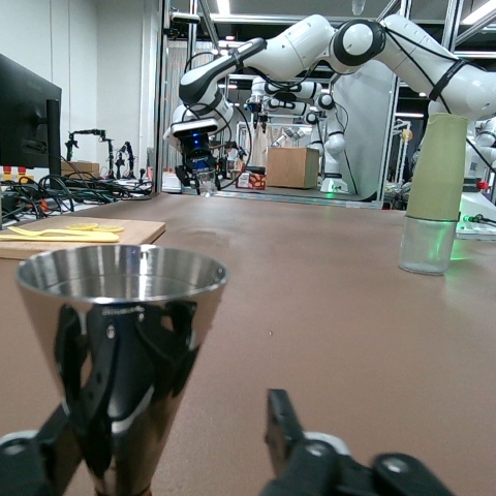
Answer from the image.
Measured from the fingertips, the cup seen at <122, 310> is 108 millimeters away.
